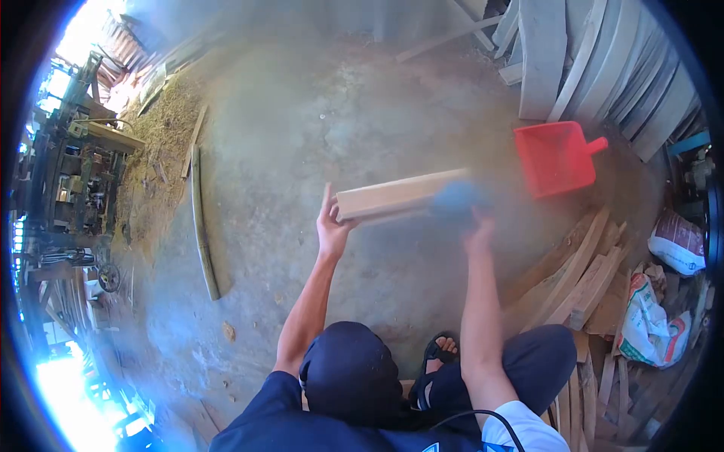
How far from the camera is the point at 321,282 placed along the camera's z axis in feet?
1.521

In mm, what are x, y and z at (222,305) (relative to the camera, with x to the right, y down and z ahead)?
(-558, 294, 734)

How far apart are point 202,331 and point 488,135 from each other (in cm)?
134.4

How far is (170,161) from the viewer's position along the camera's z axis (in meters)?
0.744

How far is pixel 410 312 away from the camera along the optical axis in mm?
672

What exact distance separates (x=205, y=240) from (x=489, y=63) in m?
1.315

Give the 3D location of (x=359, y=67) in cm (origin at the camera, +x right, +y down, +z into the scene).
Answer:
(-3.0, -61.3, 72.5)

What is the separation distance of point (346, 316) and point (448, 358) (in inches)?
13.59

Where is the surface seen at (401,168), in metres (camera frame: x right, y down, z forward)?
(0.103, -0.189, 0.695)

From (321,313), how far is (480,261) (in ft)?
1.124

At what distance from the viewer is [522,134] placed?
637mm

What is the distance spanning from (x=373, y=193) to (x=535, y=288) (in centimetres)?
54.7

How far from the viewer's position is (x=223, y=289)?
73.4cm

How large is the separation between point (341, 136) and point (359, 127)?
6.7cm

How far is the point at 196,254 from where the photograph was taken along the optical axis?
0.767 meters

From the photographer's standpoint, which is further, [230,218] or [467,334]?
[230,218]

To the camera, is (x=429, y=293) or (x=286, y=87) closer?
(x=429, y=293)

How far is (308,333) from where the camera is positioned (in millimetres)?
410

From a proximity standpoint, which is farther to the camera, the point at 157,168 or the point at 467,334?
the point at 157,168

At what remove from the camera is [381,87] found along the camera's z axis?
2.332 ft

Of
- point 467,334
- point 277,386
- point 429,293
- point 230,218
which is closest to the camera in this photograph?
point 277,386

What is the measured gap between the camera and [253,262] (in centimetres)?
73.3

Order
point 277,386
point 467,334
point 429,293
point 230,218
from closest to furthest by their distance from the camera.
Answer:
point 277,386 < point 467,334 < point 429,293 < point 230,218
